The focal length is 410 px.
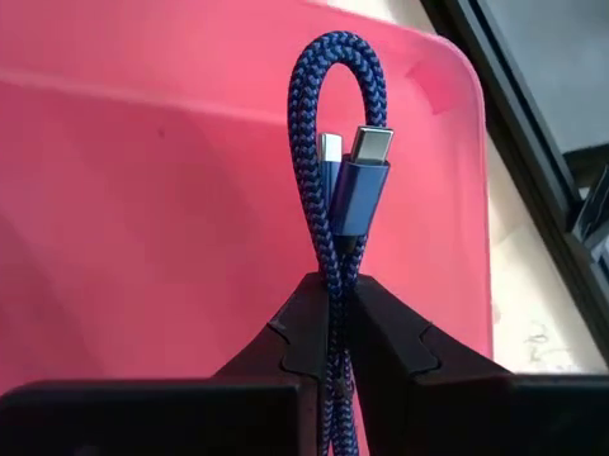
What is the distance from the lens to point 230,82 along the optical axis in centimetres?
16.9

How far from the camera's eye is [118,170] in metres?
0.15

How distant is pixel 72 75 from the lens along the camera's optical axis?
146 millimetres

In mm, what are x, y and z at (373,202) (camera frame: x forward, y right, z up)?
(93, 16, 6)

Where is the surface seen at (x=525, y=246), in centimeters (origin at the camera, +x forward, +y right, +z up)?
(22.9, 12.4, -1.0)

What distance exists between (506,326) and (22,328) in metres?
0.22

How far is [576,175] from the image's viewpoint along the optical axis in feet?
0.79

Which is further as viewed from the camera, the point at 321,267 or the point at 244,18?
the point at 244,18

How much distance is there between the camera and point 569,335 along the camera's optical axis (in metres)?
0.24

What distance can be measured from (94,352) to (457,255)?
0.17m

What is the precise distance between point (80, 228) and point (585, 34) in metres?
2.10

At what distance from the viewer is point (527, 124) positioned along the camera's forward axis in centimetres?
21.1

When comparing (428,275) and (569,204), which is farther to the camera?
(569,204)

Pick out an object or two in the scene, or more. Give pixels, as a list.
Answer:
- purple-blue braided cable (339,139)

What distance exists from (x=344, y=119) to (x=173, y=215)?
89 millimetres

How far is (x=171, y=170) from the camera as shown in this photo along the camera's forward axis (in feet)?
0.51

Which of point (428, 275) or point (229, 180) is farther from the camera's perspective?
point (428, 275)

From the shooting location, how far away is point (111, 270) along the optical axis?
145mm
